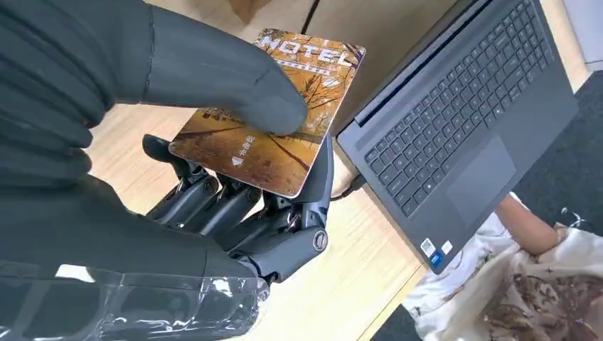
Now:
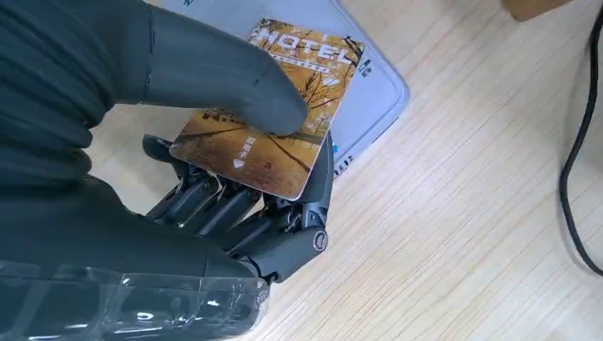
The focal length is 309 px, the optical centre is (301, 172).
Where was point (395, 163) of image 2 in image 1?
[151, 113]
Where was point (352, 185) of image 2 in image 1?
[117, 127]
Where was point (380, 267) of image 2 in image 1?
[143, 188]
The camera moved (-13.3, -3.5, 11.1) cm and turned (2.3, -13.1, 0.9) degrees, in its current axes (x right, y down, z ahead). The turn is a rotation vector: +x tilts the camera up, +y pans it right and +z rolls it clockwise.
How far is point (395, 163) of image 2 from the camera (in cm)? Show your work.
Match in image 1: (151, 113)
Lens distortion: small
With the camera's turn undone = (151, 113) rotated by (-2.3, 13.1, -0.9) degrees = (231, 131)
Shift in x = 231 - 395 = -164 px
Pixels from centre = 231 - 301 = -70 px
Depth = (focal length × move right - pixels from centre × move ahead) / shift = (309 × (-13.3) - (-70) × 11.1) / (-164) = (-4109.7 - (-777)) / (-164) = -3332.7 / (-164) = 20.3 cm
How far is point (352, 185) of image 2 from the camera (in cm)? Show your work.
Match in image 1: (117, 127)
Lens distortion: small
With the camera's turn undone = (117, 127) rotated by (-2.3, 13.1, -0.9) degrees = (203, 146)
Shift in x = 203 - 352 = -149 px
Pixels from centre = 203 - 301 = -98 px
Depth = (focal length × move right - pixels from centre × move ahead) / shift = (309 × (-13.3) - (-98) × 11.1) / (-149) = (-4109.7 - (-1087.8)) / (-149) = -3021.9 / (-149) = 20.3 cm
